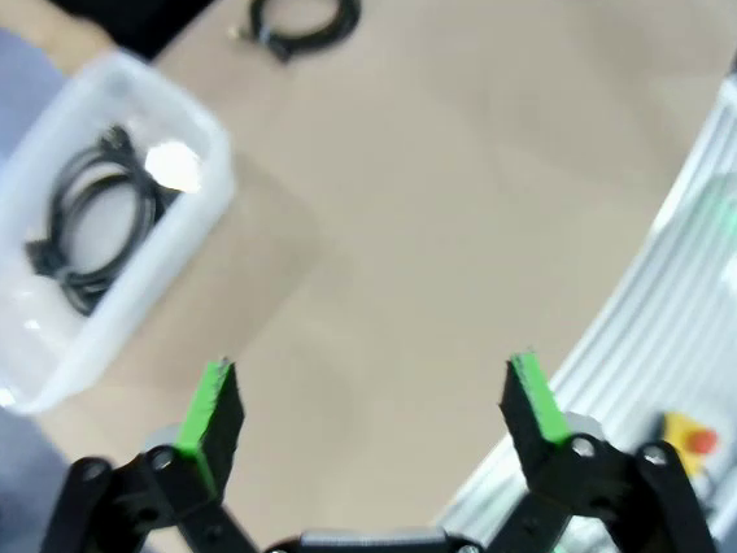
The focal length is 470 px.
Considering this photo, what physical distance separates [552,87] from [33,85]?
2.028 m

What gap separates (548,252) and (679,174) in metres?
0.214

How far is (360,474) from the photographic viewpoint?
446 millimetres

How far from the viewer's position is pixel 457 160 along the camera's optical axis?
1.590ft

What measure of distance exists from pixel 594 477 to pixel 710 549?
3.3 centimetres

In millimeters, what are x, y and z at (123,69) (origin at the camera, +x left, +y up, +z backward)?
(248, 211, -401)

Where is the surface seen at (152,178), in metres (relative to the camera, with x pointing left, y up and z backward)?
(0.228, 0.104, -0.454)

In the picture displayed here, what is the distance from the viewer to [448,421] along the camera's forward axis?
1.478ft

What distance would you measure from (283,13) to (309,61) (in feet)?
0.287

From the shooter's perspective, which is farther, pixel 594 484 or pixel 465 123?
pixel 465 123

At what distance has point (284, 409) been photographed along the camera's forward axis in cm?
45.6

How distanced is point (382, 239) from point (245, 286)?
0.148 metres

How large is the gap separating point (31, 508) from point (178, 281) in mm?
1598

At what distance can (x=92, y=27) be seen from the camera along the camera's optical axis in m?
0.568

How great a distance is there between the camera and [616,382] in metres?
0.588

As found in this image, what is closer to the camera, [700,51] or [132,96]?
[132,96]

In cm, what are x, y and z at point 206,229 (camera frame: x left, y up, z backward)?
(16.6, 4.9, -46.3)

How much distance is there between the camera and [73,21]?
0.563 meters

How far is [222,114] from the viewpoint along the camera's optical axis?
0.502m

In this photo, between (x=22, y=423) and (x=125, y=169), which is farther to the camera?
(x=22, y=423)

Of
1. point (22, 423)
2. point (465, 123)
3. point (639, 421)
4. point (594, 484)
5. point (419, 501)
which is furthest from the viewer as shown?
point (22, 423)

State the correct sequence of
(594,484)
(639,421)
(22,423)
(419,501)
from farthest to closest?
(22,423)
(639,421)
(419,501)
(594,484)

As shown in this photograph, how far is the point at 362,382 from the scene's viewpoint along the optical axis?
45.8cm
